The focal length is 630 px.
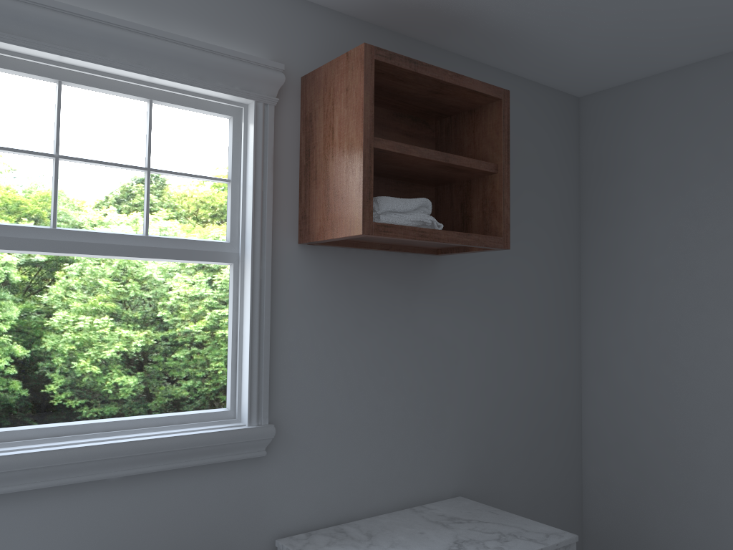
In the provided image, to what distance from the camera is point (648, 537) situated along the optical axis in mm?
2747

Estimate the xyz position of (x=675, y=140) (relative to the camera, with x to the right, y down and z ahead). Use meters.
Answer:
(1.33, -0.58, 2.73)

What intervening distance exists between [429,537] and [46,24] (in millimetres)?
1852

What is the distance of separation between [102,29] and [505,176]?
4.40ft

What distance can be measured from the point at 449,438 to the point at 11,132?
539 inches

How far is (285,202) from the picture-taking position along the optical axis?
82.4 inches

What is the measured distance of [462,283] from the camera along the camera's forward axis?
257cm

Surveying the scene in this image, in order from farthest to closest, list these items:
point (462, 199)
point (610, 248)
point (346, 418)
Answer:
point (610, 248), point (462, 199), point (346, 418)

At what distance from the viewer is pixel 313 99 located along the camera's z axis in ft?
6.80

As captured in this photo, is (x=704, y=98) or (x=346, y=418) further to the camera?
(x=704, y=98)

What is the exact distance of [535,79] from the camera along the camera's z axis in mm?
2881

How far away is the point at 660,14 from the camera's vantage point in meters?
2.25

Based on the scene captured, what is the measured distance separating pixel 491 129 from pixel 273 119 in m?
0.78

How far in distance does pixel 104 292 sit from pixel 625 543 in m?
12.4

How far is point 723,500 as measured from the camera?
98.8 inches

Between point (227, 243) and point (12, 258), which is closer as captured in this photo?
point (227, 243)

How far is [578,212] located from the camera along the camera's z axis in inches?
121

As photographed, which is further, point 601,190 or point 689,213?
point 601,190

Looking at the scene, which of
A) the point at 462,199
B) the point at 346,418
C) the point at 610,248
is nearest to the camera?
the point at 346,418

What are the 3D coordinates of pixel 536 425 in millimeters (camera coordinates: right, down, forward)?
(756, 667, 2823)

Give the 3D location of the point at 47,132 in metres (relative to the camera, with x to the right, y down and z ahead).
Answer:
(-6.80, -3.03, 13.54)

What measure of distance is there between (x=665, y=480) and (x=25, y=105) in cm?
1442

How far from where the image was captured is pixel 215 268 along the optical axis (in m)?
14.2
